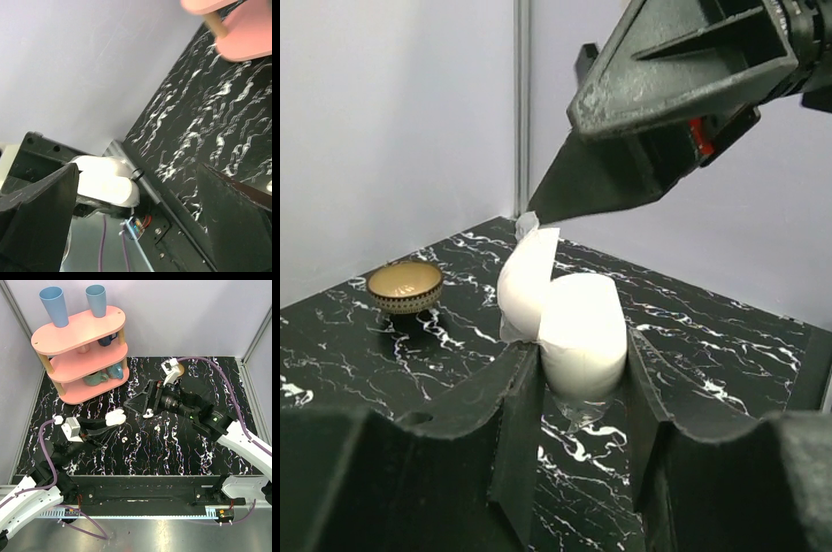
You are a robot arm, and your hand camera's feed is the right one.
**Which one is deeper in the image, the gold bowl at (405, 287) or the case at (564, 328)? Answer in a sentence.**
Comparing the gold bowl at (405, 287) and the case at (564, 328), the more distant object is the gold bowl.

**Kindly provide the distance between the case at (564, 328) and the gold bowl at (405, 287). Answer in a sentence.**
In the real scene, the case at (564, 328) and the gold bowl at (405, 287) are separated by 25.4 inches, point to point.

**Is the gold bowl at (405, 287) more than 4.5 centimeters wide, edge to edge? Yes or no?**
yes

